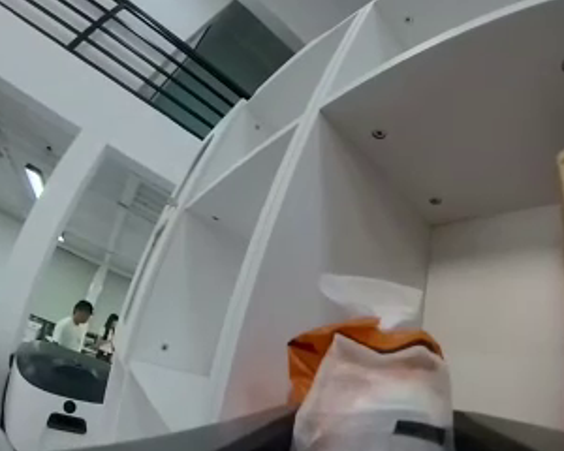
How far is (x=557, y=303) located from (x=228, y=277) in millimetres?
584

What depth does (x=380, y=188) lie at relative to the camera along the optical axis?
0.312 meters

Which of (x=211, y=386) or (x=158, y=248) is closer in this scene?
(x=211, y=386)

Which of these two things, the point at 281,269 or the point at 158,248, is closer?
the point at 281,269

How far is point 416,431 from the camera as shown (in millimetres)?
67

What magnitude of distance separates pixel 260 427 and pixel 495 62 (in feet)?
0.852

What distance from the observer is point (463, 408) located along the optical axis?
0.726 feet

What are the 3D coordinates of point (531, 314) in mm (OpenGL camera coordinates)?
(253, -91, -207)

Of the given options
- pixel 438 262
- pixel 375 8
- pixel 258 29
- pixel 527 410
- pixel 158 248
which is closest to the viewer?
pixel 527 410

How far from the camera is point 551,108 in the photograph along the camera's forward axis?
158 millimetres

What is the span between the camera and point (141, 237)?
4.034 meters

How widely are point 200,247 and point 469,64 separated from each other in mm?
552

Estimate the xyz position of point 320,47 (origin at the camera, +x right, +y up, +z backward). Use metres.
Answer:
(0.053, 0.345, -0.523)

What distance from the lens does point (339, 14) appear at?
2967 mm

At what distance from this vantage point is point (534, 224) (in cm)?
24.5

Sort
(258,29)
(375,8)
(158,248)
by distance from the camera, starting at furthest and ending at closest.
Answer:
(258,29)
(158,248)
(375,8)

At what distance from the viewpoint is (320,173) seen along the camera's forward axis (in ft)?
0.861

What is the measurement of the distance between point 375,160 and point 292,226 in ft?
0.454

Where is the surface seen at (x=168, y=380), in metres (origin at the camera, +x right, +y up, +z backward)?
(-0.185, -0.222, -0.409)

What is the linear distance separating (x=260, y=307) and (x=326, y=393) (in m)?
0.122

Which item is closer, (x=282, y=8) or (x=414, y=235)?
(x=414, y=235)

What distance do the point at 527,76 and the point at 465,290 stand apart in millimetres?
248

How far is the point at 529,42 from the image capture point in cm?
13.4
